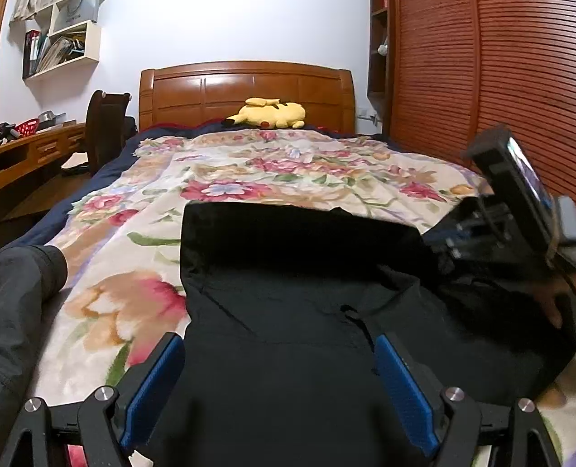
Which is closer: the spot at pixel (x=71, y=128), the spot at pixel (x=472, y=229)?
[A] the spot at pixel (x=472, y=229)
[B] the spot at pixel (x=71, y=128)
[A]
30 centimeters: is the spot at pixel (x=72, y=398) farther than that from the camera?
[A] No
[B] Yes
[A]
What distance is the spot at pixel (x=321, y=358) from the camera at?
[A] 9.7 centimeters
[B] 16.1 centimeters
[B]
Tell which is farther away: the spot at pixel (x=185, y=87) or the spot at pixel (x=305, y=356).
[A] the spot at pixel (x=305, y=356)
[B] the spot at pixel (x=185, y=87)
[B]
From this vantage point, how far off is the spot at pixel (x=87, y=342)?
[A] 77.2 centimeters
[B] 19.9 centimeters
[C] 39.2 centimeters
[B]
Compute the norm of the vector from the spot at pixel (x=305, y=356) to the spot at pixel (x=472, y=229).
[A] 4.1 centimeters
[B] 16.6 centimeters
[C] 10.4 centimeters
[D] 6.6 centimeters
[B]
